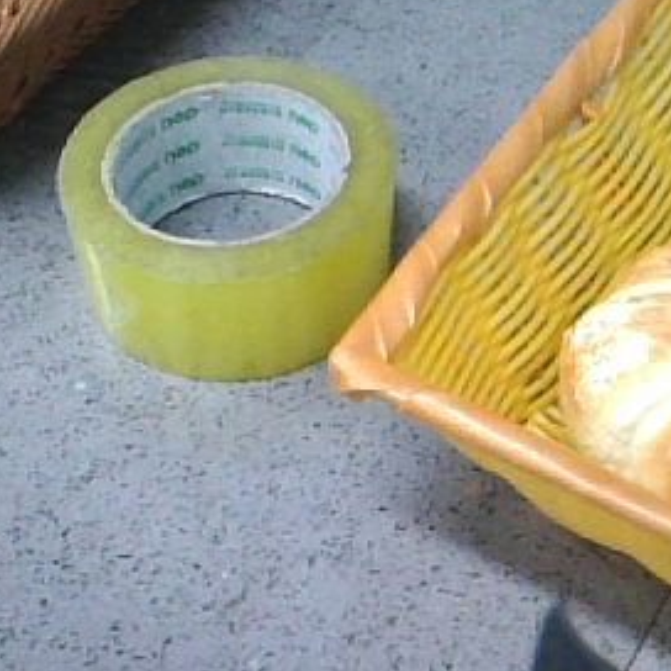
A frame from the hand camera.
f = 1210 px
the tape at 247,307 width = 10 cm
